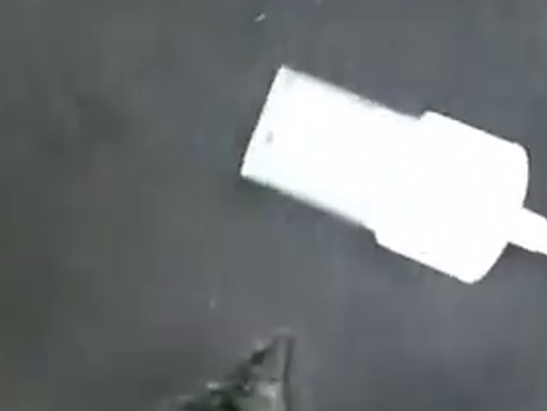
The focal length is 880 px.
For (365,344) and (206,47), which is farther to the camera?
(365,344)

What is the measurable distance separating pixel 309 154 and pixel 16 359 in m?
0.069

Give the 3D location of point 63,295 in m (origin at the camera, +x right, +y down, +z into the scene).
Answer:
(-0.037, 0.016, 0.163)

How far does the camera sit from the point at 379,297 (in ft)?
0.542

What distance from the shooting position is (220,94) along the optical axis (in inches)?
5.66

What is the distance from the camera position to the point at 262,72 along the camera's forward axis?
0.467ft

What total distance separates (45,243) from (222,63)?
0.149 feet

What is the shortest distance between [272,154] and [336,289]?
3.1cm

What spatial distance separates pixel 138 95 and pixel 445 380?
0.084m

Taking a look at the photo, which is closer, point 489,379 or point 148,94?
point 148,94

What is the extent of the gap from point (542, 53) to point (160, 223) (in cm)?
7.1

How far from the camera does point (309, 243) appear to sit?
0.159 meters

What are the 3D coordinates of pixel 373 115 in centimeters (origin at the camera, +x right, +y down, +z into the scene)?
(1.7, -1.5, 14.6)

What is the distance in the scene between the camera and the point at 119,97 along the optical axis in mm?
144

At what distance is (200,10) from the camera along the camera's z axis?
0.137 m

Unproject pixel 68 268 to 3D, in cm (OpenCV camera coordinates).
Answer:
(-3.6, 1.1, 16.0)

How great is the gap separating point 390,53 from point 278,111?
21 millimetres

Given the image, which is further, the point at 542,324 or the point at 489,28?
the point at 542,324

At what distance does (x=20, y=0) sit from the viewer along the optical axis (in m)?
0.136

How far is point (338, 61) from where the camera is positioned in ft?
0.464

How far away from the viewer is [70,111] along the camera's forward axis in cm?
14.5
